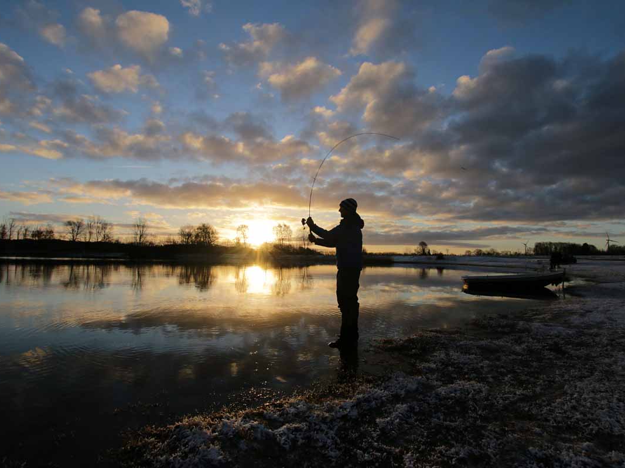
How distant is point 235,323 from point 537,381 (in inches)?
279

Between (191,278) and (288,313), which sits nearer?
(288,313)

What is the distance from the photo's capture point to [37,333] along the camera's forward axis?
771cm

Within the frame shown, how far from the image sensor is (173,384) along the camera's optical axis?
4.92 meters

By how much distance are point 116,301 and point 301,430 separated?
12.0 metres

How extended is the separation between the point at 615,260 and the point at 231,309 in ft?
298

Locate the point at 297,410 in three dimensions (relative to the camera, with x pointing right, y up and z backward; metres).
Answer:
(-0.19, -2.17, -4.01)

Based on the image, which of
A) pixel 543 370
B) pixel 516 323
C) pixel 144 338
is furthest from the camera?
pixel 516 323

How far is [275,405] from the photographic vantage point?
425cm

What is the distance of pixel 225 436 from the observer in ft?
11.2

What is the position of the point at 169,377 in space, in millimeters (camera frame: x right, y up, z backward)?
(-2299, -2307, -5222)

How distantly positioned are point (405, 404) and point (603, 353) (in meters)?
5.17

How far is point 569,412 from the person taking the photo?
4.05m

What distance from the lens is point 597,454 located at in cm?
316

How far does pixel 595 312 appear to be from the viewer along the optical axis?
11.3 m

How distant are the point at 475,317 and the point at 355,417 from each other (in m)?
8.61

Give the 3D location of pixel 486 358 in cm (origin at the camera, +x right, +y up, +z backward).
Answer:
(331, -239, -633)

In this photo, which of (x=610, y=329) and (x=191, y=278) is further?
(x=191, y=278)

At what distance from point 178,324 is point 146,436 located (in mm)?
5964

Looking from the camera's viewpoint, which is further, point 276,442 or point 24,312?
point 24,312

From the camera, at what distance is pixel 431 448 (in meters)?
3.30

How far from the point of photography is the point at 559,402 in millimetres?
4322

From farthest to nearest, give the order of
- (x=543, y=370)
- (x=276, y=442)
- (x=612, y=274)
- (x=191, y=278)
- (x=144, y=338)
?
(x=612, y=274), (x=191, y=278), (x=144, y=338), (x=543, y=370), (x=276, y=442)
